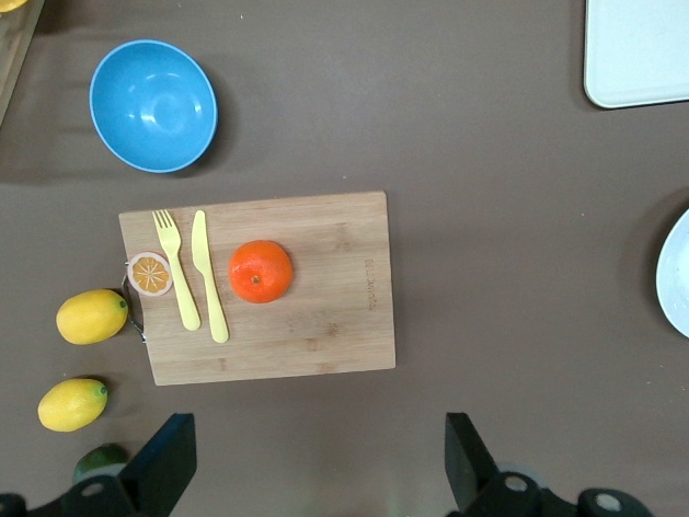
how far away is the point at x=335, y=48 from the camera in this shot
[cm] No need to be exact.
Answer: about 49 centimetres
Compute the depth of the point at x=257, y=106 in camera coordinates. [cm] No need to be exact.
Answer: about 51 centimetres
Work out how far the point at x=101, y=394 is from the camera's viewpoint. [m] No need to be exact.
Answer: about 0.57 metres
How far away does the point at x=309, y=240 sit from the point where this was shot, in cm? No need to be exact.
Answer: about 53 centimetres
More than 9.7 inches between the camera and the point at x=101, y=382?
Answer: yes
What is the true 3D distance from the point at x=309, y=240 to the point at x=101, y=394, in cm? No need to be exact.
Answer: about 35 centimetres
